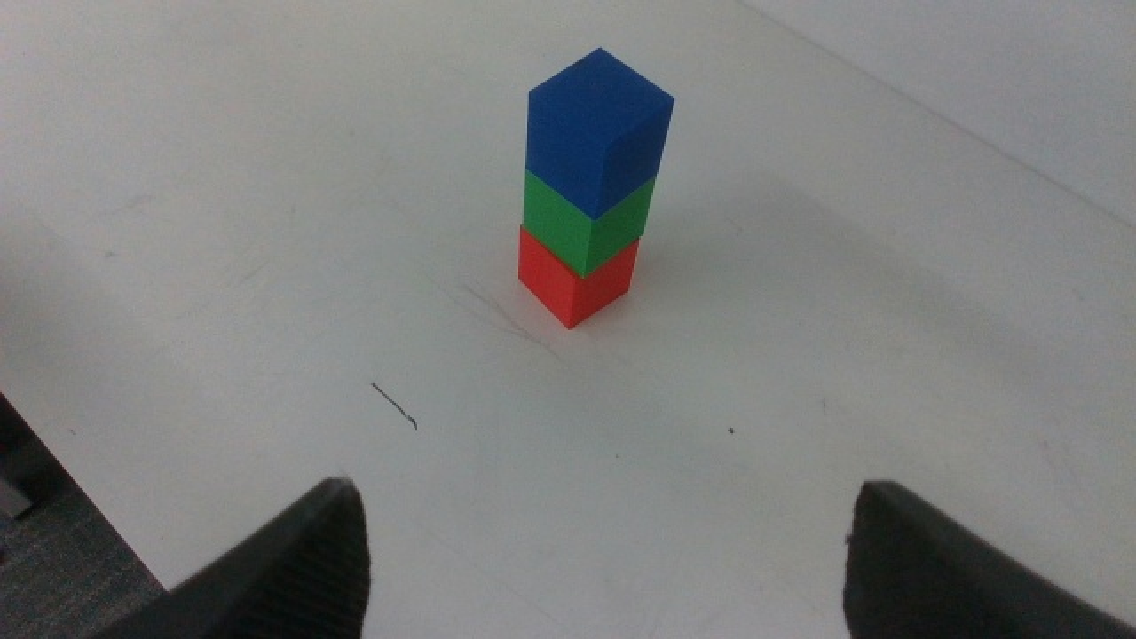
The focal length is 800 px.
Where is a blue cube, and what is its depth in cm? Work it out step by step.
Location: (600, 109)
Edges: (539, 86), (654, 175)
Apparent size = √((654 - 539)² + (175 - 86)²) = 145 px
Actual size ≈ 7.3 cm
Depth = focal length × actual size / apparent size = 800 × 7.3 / 145 = 40.3 cm
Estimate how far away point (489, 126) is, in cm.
57.9
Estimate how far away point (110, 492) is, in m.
0.41
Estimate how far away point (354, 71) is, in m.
0.60
